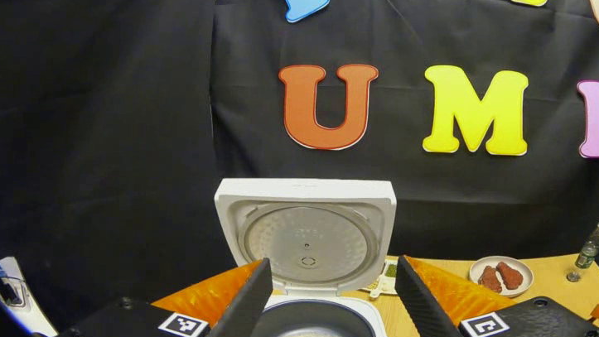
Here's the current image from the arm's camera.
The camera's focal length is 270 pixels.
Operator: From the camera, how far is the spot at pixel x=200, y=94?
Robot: about 82.8 cm
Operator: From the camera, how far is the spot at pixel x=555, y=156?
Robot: about 52.3 cm
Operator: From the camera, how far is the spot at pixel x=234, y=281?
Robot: about 12.3 cm
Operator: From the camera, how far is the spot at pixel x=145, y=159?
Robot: about 70.0 cm
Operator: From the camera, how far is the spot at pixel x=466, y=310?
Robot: about 7.6 cm
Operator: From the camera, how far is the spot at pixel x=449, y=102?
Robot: about 66.1 cm
